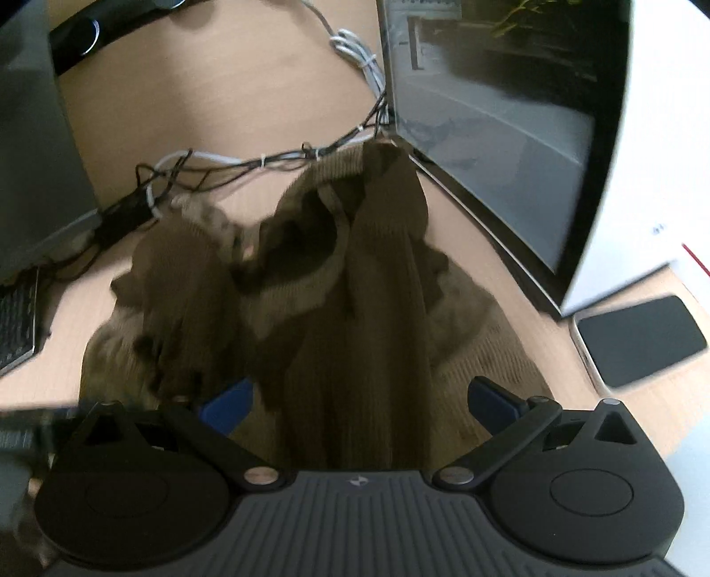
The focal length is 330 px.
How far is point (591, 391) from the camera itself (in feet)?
0.594

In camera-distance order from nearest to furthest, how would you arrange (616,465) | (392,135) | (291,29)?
(616,465) → (291,29) → (392,135)

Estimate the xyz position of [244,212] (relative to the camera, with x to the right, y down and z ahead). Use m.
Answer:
(-0.143, -0.108, 0.381)

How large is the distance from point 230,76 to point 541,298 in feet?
1.375

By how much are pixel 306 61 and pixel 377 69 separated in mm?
90

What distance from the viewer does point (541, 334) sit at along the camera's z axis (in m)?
0.223

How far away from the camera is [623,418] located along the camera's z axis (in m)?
0.065

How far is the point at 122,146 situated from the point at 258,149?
210mm

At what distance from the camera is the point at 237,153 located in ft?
1.306

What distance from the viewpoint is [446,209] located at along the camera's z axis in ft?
1.121

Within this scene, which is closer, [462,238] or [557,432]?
[557,432]

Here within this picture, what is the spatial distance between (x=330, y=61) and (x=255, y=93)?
102 millimetres

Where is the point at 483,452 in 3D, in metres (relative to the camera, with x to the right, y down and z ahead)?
(0.026, 0.033, 0.063)

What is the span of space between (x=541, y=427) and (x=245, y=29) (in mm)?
446

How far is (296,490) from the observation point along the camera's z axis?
52mm

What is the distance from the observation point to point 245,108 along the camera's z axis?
0.355 m

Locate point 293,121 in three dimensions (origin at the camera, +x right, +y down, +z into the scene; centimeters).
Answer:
(-8.6, -23.1, 38.1)

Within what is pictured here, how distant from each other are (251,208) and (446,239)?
0.235m

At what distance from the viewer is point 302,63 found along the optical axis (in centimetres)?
32.6

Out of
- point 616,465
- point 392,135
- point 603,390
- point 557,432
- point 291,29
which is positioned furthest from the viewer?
point 392,135

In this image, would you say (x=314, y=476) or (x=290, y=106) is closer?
(x=314, y=476)

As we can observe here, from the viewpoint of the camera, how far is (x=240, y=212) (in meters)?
0.383

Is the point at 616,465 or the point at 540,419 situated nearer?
the point at 616,465
